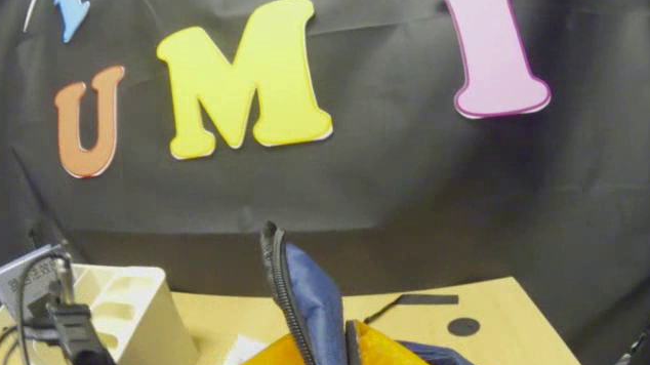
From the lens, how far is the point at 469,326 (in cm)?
48.1

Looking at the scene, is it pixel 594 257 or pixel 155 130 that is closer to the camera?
pixel 594 257

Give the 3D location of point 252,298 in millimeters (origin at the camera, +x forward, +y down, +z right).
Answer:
(668, 279, -155)

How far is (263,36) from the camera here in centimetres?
57.3

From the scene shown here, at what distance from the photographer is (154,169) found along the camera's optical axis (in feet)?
2.20

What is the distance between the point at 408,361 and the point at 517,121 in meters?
0.51

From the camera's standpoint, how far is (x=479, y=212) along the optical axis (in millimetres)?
540

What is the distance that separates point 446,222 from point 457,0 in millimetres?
438

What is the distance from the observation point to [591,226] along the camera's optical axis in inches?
19.07

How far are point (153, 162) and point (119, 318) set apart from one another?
1.333ft

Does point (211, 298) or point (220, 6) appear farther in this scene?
point (211, 298)

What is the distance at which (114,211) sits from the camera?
0.70 metres

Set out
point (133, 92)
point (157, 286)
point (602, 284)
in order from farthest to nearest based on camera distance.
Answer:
point (133, 92)
point (602, 284)
point (157, 286)

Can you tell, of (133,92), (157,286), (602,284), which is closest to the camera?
(157,286)

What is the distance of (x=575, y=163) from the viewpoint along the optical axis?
1.555 ft

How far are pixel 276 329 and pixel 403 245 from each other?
289 millimetres

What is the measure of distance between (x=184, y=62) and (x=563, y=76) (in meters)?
0.72

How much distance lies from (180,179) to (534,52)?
721 mm

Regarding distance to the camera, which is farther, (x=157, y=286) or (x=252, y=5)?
(x=252, y=5)

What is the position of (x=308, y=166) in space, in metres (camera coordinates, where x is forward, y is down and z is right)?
(0.587, -0.033, -0.029)

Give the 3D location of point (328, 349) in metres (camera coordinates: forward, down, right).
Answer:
(0.103, 0.065, 0.001)

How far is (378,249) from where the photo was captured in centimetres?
58.8

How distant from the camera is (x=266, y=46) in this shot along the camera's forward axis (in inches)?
22.64
